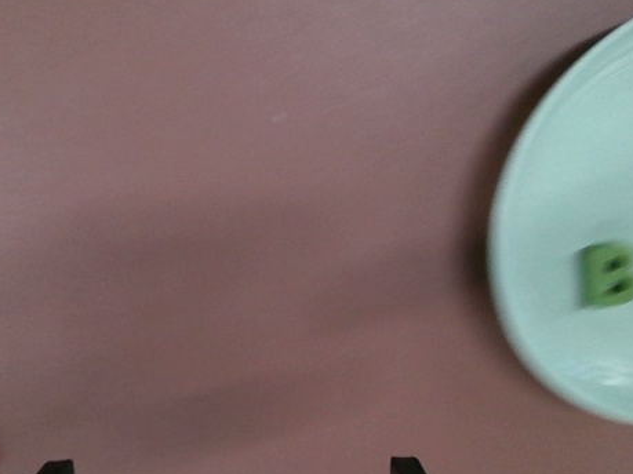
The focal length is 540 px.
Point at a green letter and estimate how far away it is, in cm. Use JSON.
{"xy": [613, 284], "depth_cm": 25.9}
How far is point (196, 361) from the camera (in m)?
0.279
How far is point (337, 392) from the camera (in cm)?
28.3
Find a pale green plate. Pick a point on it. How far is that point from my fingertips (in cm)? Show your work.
Where the fingertips would meet: at (232, 467), depth ≈ 16.4 cm
Pale green plate: at (606, 164), depth ≈ 24.7 cm
Ahead = object depth − fingertip depth = 24.7 − 16.4 = 8.3 cm
Right of the fingertips ≈ 16.9 cm
Down from the fingertips ≈ -11.1 cm
Total distance = √(ahead² + right² + down²) = √(8.3² + 16.9² + (-11.1)²) = 21.9 cm
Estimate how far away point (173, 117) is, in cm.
24.6
